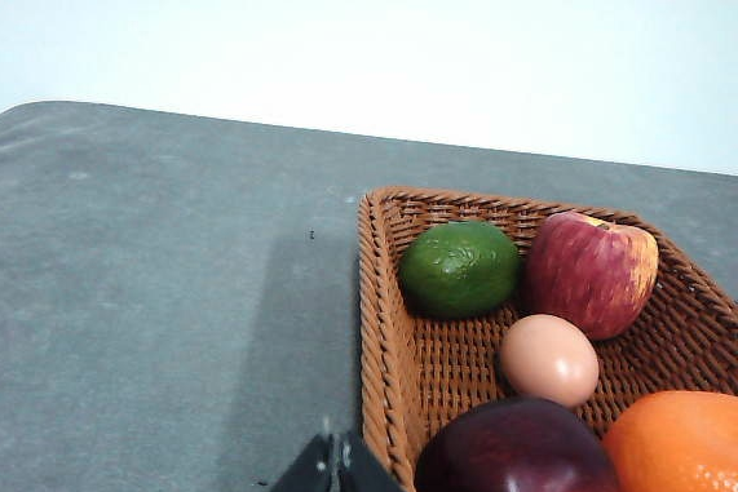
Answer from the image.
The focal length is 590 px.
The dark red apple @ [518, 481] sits 188 mm from the camera.
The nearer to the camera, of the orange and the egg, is the orange.
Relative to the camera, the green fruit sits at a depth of 330 mm.
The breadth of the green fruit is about 71 mm.
